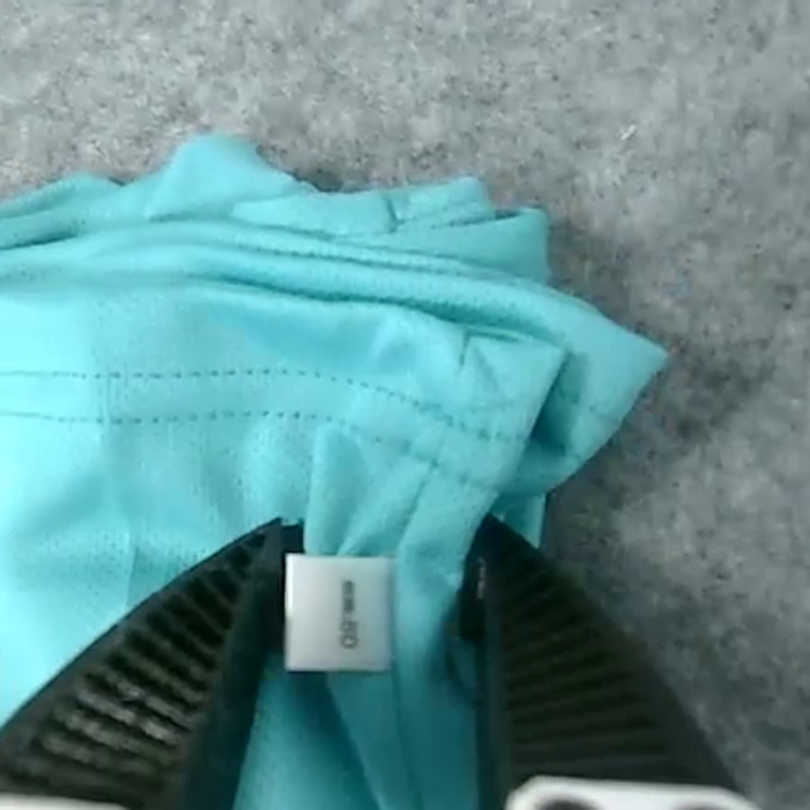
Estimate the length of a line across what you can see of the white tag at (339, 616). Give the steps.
Real size ≈ 1.6 cm
Opposite edges: (339, 557), (339, 670)
Size in pixels = 670 - 557 = 113 px
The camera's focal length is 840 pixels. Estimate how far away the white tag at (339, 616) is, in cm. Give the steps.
Depth = focal length * real size / size in pixels = 840 * 1.6 / 113 = 11.9 cm
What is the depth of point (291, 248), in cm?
13.8
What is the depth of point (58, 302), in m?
0.14
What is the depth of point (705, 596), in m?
0.13
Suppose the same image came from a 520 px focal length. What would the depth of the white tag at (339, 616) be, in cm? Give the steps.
Depth = focal length * real size / size in pixels = 520 * 1.6 / 113 = 7.4 cm
